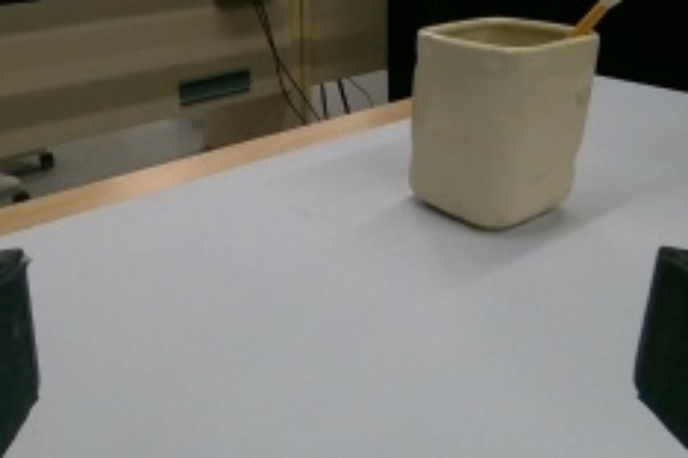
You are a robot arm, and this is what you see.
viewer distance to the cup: 12.9 inches
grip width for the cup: 3.8 inches
